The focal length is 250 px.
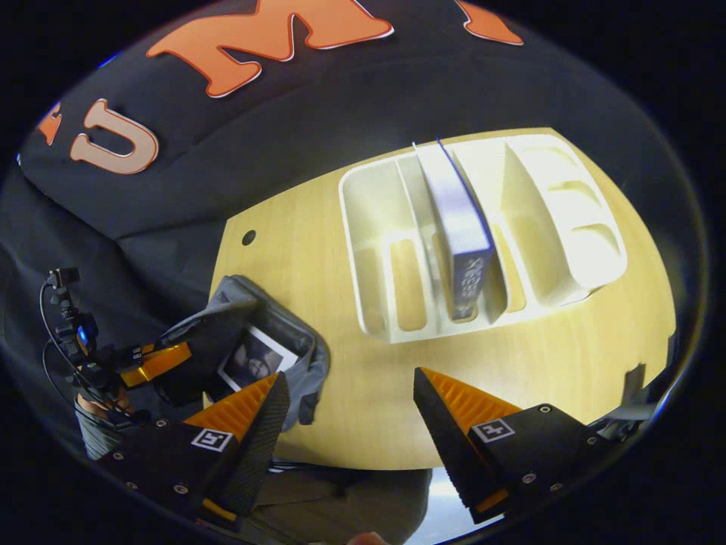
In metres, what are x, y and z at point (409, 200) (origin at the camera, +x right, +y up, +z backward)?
(0.070, 0.120, -0.342)

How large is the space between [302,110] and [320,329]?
495 millimetres

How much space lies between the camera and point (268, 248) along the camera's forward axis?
593mm

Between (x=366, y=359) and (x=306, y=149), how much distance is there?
52.7 centimetres

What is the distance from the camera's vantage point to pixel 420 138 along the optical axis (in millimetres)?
496

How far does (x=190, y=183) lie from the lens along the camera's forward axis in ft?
1.642

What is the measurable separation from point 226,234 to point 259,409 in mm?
787

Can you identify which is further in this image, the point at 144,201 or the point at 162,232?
the point at 162,232

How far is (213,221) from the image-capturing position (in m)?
0.729

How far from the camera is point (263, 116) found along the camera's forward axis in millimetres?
366

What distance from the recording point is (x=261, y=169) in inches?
21.19

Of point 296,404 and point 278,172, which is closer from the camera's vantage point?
point 296,404

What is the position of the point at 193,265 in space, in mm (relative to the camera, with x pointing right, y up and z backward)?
(-638, 36, -755)

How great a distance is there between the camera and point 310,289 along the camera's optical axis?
18.91 inches

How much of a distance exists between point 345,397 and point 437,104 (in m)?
0.662

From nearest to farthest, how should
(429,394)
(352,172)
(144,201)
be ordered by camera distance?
(429,394) < (352,172) < (144,201)

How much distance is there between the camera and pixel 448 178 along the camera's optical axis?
0.639 feet

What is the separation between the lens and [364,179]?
0.315 m

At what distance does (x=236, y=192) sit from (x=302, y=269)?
14.26 inches

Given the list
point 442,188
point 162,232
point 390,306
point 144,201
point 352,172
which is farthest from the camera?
point 162,232

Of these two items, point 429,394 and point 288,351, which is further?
point 288,351

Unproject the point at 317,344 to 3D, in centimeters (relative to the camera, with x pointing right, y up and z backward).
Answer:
(-7.7, -14.0, -39.6)

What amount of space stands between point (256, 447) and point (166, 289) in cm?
99.1
